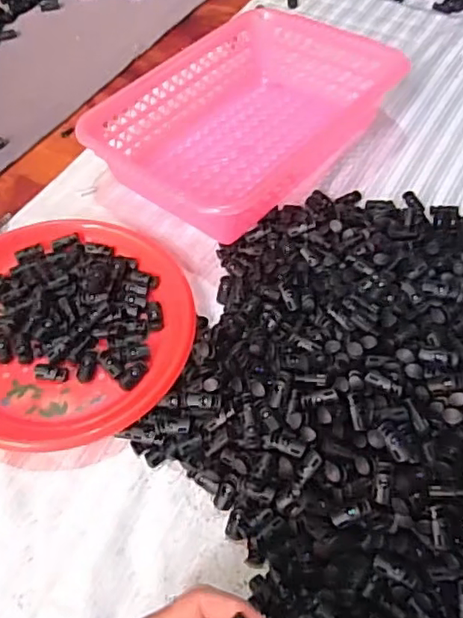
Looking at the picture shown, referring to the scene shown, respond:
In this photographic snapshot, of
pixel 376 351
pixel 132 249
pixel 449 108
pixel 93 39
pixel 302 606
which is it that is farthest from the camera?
pixel 93 39

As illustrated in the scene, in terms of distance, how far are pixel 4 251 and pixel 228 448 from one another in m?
0.284

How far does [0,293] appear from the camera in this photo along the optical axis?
529 millimetres

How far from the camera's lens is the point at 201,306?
541mm

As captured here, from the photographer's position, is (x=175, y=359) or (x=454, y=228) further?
(x=454, y=228)

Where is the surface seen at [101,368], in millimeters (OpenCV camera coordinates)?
(-109, 49, 496)

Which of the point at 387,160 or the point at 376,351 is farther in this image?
the point at 387,160

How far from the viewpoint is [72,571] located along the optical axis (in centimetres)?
41.9

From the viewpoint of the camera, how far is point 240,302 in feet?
1.688

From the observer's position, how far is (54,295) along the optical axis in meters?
0.522

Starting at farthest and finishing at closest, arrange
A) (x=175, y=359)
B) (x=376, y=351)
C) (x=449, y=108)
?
(x=449, y=108)
(x=175, y=359)
(x=376, y=351)

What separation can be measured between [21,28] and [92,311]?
49.0cm

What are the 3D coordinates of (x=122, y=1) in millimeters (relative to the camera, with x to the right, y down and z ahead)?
(-156, -435, 827)

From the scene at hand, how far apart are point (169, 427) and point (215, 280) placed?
15.7 centimetres

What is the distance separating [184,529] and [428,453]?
0.179m

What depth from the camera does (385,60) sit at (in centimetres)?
62.2

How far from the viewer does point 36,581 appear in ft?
1.361

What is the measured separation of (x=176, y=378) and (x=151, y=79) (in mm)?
334

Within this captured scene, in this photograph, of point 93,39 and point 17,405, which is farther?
point 93,39

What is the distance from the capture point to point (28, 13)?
2.623 ft

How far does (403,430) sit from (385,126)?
39.6 cm

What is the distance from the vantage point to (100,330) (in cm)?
50.9

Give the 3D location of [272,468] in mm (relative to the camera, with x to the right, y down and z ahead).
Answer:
(28, 111, 424)
